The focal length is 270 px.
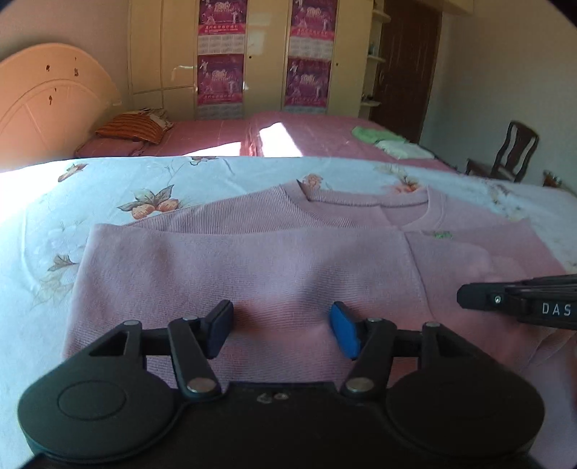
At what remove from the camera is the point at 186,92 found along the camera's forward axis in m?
1.842

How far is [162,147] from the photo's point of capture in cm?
121.2

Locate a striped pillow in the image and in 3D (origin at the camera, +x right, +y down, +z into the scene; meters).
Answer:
[133, 126], at (-0.805, -0.643, 1.196)

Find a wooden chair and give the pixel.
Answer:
[512,151]

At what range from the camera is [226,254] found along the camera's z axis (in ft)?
0.616

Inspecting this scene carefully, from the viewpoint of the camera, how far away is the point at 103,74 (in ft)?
3.748

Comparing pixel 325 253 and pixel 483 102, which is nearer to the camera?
pixel 325 253

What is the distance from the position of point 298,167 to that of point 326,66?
85.60 inches

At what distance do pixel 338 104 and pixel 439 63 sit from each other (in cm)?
170.6

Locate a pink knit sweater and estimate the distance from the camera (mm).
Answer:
(289, 259), 187 mm

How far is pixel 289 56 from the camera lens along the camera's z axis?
181.3 centimetres

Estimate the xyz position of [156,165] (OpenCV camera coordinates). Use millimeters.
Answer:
(-153, -96, 291)

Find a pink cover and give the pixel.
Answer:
(307, 136)

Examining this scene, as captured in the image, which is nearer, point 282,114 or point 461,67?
point 282,114

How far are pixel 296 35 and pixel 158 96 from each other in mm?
1236

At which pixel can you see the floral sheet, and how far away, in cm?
(108,187), 25.0 cm

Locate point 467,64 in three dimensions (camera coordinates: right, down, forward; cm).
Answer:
(203.0, -198.6, 191.1)

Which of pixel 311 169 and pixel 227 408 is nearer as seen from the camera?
pixel 227 408

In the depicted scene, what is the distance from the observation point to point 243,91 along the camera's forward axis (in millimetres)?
1947

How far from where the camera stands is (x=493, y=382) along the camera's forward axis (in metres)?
0.048

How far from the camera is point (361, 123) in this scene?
1671 mm

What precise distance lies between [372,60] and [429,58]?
0.885 metres
